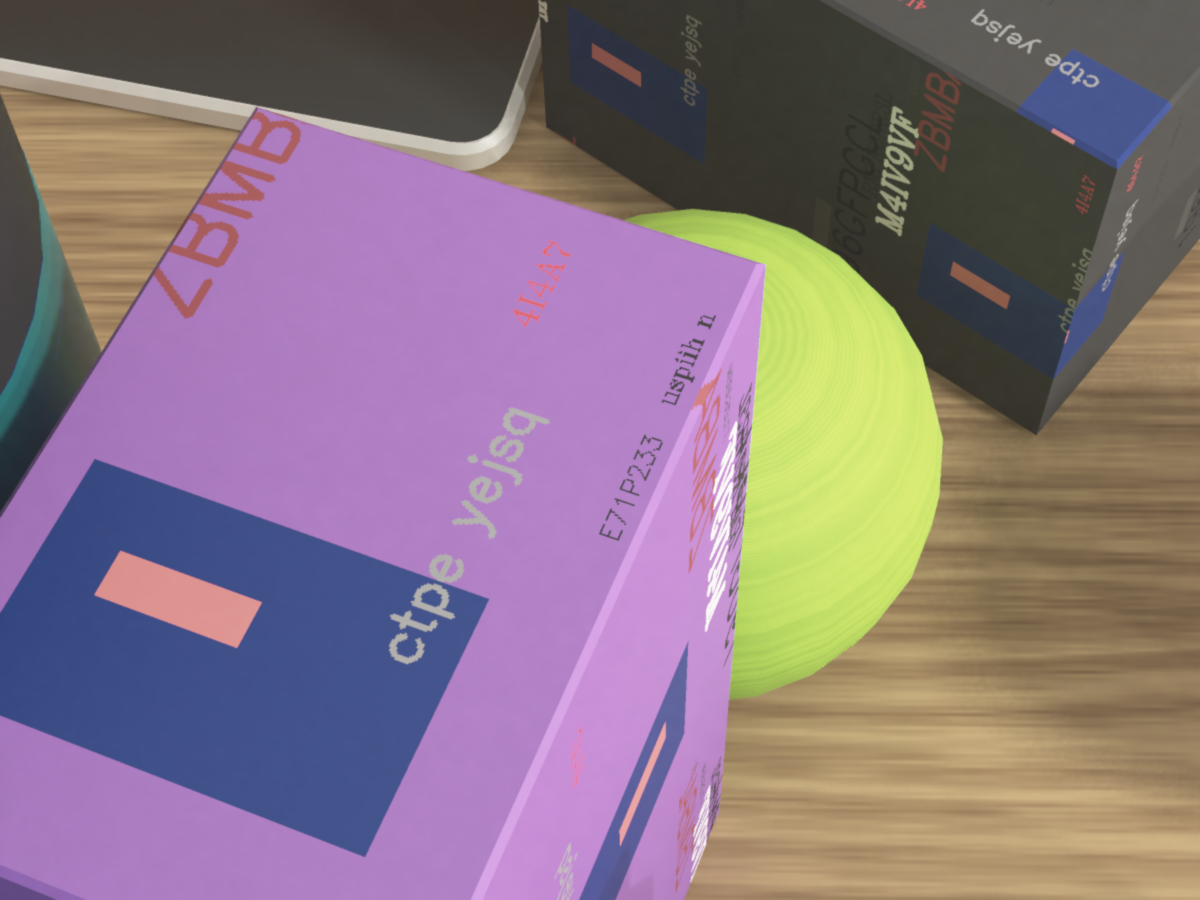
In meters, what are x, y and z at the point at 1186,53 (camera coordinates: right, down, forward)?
(0.094, -0.064, 0.338)

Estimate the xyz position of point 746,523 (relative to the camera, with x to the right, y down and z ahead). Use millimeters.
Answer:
(22, 11, 311)

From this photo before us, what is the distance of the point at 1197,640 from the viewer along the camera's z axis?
372mm

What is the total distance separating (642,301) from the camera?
221 millimetres

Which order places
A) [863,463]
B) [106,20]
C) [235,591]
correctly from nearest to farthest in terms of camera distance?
[235,591]
[863,463]
[106,20]

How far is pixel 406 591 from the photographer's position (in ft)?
0.67

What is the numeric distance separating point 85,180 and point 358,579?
0.25 m

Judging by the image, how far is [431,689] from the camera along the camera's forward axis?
198 mm

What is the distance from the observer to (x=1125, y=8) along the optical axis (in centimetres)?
34.4

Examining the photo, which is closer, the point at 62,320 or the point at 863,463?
the point at 62,320

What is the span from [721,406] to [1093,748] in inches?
6.44

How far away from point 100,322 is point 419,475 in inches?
8.62

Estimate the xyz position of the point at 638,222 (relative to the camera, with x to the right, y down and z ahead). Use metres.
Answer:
(0.006, -0.037, 0.340)

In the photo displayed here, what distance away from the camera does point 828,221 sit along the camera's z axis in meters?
0.39

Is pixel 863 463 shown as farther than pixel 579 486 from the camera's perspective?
Yes

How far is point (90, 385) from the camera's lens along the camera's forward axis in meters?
0.22

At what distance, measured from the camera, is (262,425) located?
214 mm

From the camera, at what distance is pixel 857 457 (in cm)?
31.7

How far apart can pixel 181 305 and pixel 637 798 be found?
85 millimetres

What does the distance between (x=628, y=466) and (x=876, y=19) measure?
157mm

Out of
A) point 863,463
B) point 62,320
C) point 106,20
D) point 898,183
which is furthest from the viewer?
point 106,20

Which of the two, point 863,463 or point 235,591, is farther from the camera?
point 863,463

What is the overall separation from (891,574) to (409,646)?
14.5cm
